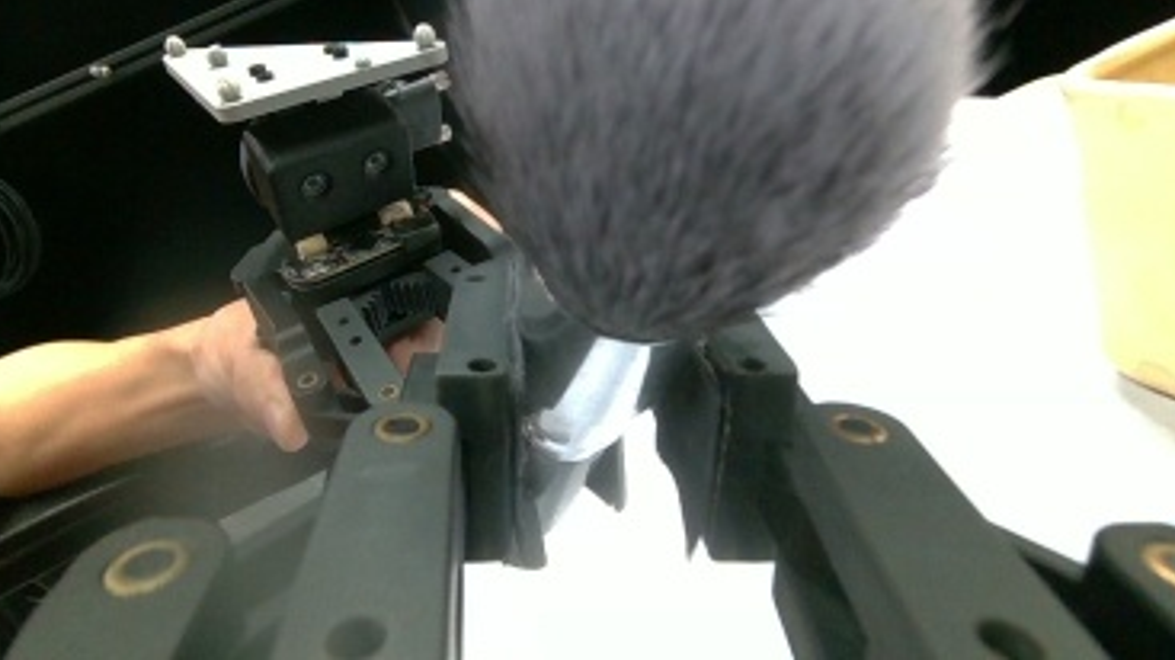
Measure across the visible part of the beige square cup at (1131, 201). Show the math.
True size ≈ 10.9 cm
Endpoints: (1131, 40), (1131, 382)
Size in pixels = 382 - 40 = 342 px
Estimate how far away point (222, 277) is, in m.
0.920
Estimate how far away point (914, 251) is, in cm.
36.7
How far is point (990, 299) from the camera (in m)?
0.307
